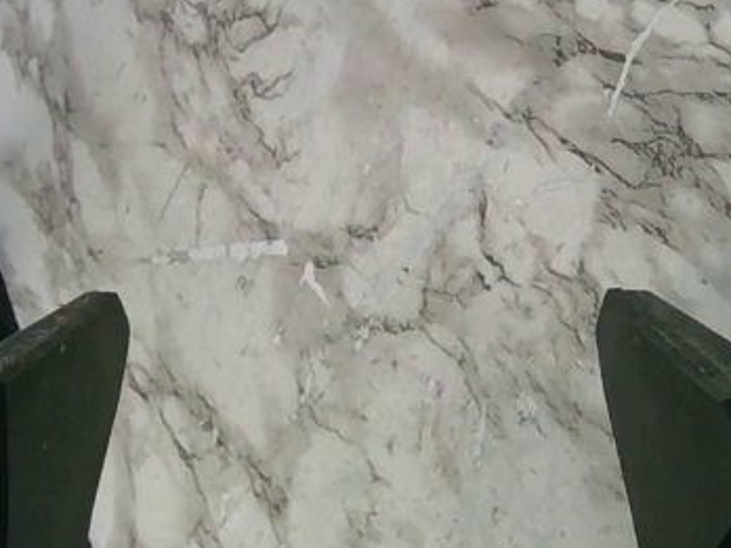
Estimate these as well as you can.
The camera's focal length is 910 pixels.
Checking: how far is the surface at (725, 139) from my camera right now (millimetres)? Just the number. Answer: 217
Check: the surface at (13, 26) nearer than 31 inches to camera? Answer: yes
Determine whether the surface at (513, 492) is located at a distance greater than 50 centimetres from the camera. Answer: no
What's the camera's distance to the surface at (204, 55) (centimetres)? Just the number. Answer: 38.3
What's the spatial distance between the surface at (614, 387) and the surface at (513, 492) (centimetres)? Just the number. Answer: 11.8
